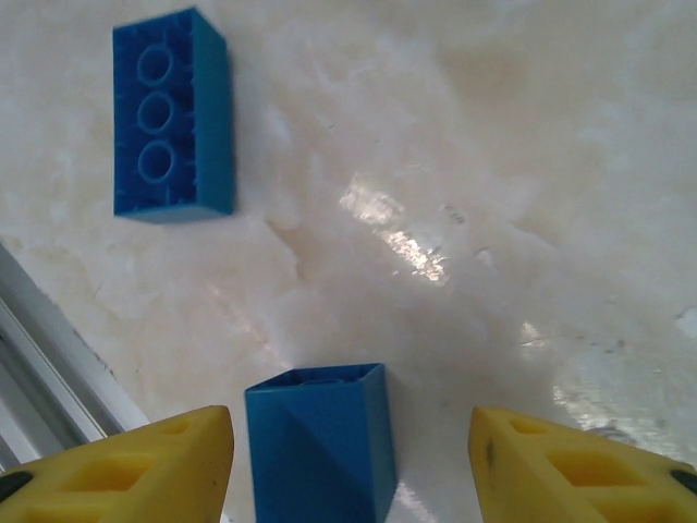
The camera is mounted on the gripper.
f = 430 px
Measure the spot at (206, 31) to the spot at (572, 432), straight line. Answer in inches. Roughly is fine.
6 inches
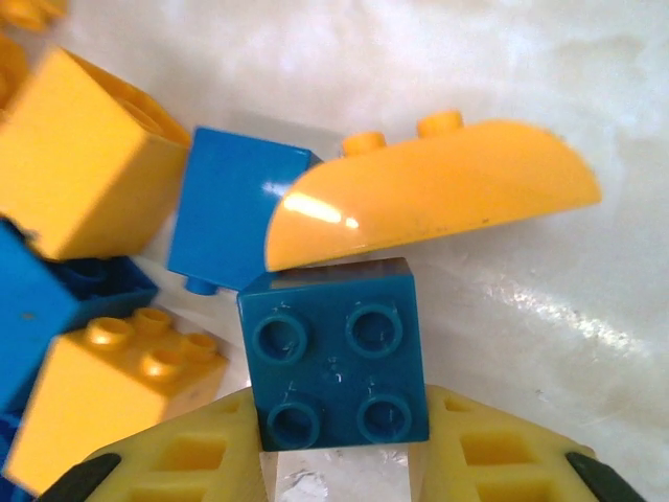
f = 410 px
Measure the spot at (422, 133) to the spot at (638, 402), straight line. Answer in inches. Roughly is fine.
3 inches
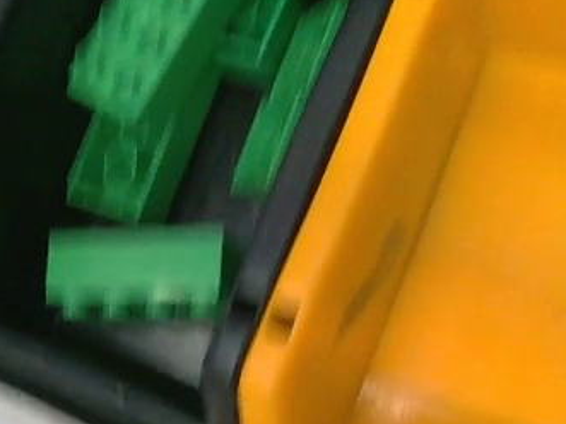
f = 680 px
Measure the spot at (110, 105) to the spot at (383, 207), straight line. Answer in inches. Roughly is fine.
4 inches
